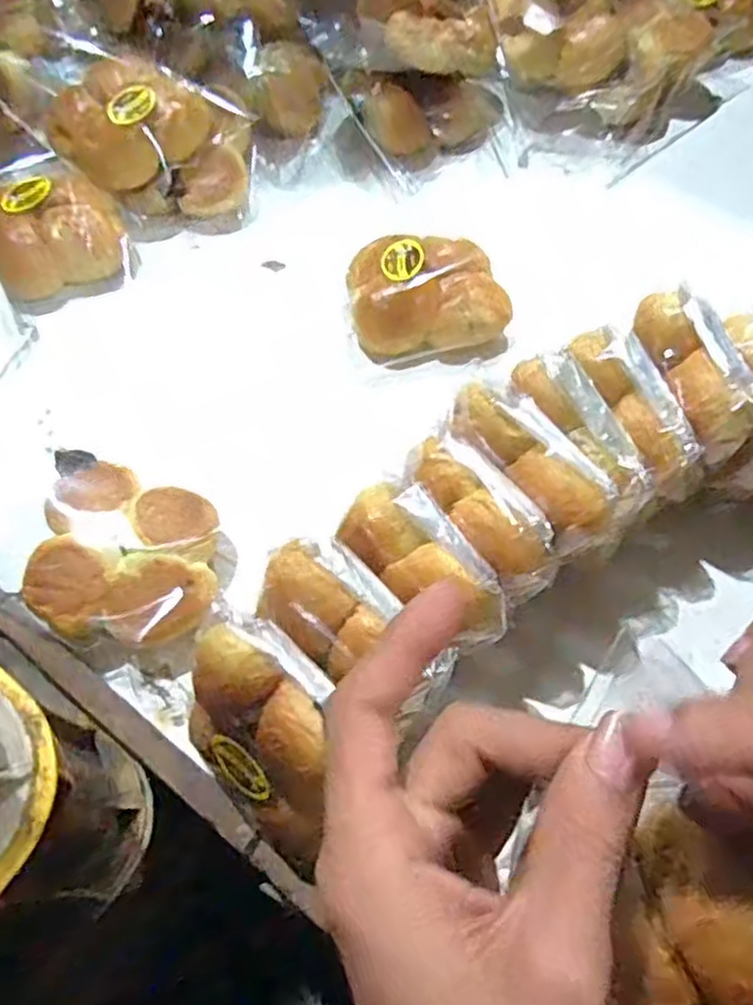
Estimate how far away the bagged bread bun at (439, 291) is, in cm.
52.8
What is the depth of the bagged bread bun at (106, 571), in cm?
43.3
